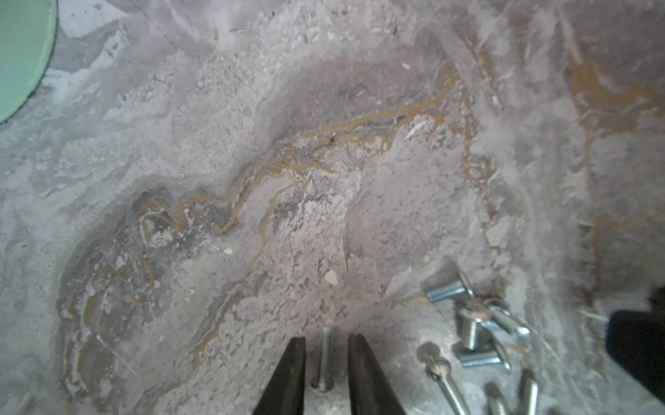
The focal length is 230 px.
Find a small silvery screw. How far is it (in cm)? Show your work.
Location: (495, 355)
Edge pixels: (462, 351), (508, 356)
Apparent size = √((508 - 462)² + (356 - 351)²) = 46 px
Real size ≈ 1.7 cm
Depth = focal length × real size / apparent size = 230 × 1.7 / 46 = 8.5 cm
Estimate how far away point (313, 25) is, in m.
0.092
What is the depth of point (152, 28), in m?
0.099
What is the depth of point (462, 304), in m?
0.088
